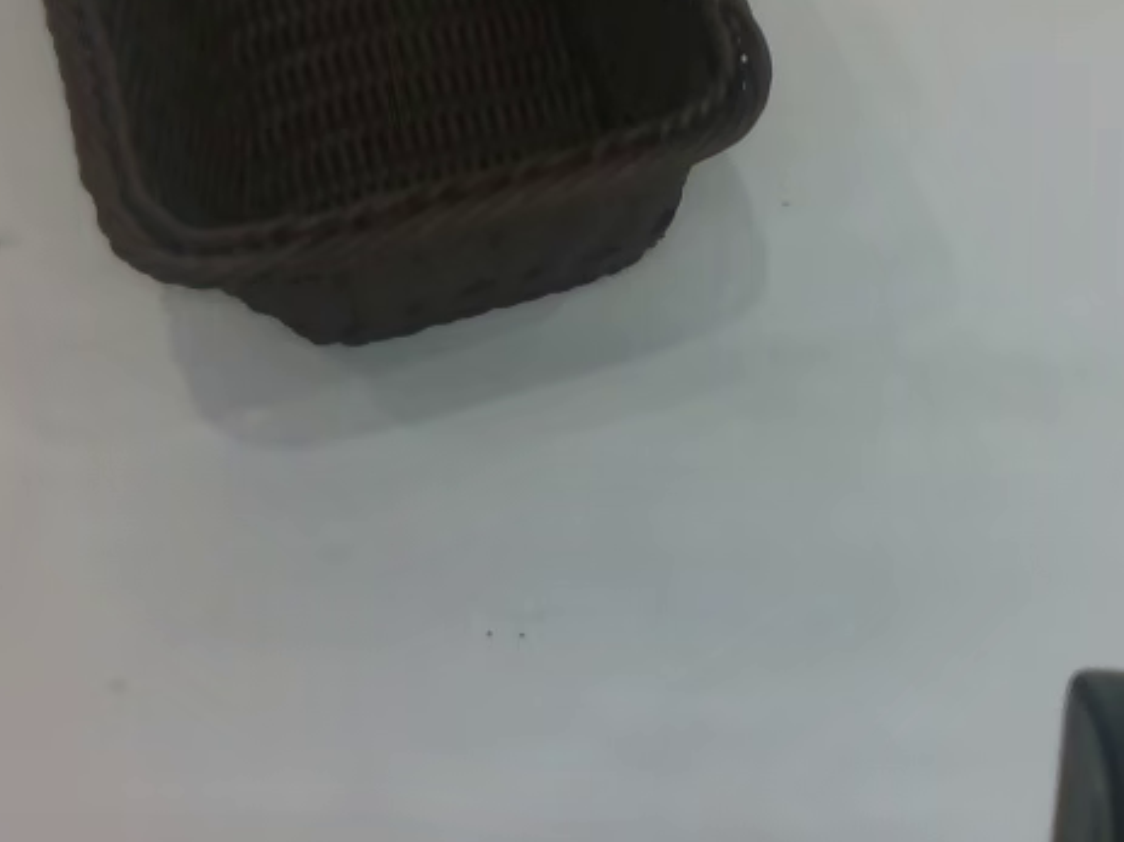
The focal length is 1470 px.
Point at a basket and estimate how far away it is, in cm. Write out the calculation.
Location: (409, 219)
Edges: (61, 81), (770, 81)
Size in the image = 770 - 61 = 709 px
Physical size: about 20.4 cm
Depth = focal length * physical size / size in the image = 1470 * 20.4 / 709 = 42.3 cm
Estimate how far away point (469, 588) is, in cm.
46.3
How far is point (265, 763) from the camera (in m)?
0.431
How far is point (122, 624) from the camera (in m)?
0.451
